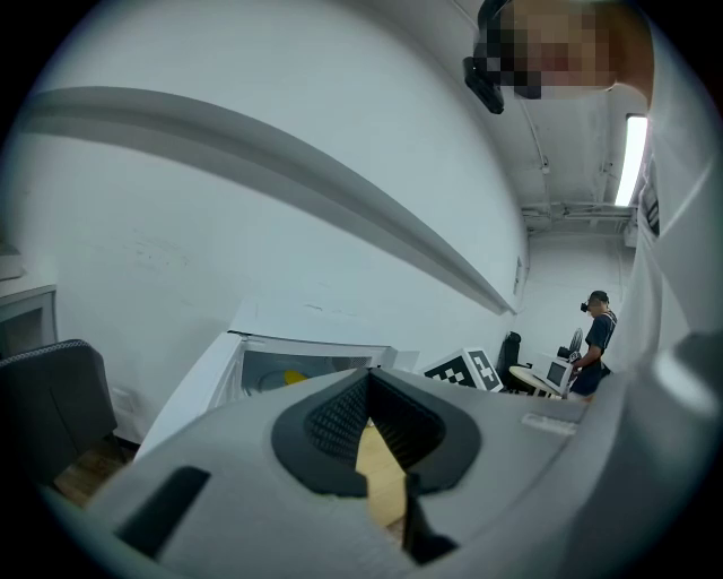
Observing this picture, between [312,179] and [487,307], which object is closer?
[312,179]

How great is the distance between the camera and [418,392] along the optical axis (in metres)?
0.076

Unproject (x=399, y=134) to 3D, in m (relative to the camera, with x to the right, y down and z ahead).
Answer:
(0.164, -0.716, 0.624)

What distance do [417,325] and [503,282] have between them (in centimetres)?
138.8

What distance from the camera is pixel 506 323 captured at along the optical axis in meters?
2.432

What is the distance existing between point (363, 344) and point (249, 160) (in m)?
0.755

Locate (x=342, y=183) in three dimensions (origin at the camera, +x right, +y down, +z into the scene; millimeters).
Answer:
(-87, -433, 640)

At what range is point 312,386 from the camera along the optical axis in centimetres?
8.3

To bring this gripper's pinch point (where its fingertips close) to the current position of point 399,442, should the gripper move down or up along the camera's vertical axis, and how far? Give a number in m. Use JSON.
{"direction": "down", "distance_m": 0.035}

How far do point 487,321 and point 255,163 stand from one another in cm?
250.0

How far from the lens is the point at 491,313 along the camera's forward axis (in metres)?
1.887

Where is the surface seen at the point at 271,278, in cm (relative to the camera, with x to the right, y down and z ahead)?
(-34.3, -3.4, 58.8)

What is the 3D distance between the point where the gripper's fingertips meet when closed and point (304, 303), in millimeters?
609

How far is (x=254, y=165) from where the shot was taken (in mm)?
494

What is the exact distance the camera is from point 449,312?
4.128 ft

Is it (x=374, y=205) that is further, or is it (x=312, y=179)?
(x=374, y=205)

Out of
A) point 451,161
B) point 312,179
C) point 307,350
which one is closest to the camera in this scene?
point 307,350

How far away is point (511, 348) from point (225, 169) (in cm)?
374.5

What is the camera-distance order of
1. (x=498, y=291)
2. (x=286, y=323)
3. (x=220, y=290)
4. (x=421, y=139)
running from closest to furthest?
(x=286, y=323), (x=220, y=290), (x=421, y=139), (x=498, y=291)

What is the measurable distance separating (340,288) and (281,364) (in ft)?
1.263

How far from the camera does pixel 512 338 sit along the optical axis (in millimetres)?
2276

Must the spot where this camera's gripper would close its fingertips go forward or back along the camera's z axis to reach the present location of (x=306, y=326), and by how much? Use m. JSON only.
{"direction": "forward", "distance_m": 0.284}

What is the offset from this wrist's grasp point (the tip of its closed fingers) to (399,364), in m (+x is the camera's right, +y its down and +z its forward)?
(0.084, 0.147, 0.307)

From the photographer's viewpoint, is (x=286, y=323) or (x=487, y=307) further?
(x=487, y=307)

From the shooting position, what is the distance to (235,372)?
0.223 metres

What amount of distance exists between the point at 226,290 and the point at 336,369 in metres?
0.469

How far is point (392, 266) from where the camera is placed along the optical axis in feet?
2.925
